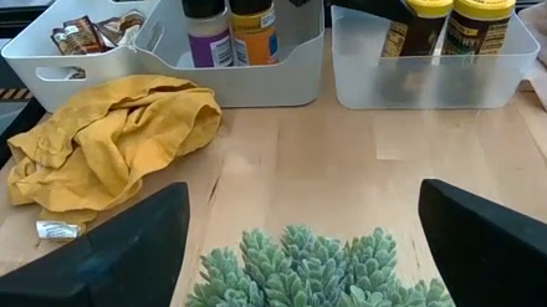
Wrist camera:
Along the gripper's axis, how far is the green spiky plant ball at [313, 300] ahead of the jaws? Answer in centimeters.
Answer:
1.8
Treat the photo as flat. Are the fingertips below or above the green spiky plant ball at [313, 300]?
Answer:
above
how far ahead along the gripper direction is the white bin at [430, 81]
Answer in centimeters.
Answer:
28.1
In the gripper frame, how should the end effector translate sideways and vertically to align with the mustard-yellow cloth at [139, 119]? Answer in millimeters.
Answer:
left 125, then down 65
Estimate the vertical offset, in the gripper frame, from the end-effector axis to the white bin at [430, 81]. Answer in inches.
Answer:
down 1.4
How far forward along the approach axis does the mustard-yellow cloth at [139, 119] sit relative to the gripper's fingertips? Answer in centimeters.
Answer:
25.5
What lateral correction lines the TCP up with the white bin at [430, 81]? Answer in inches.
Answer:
right 5.8
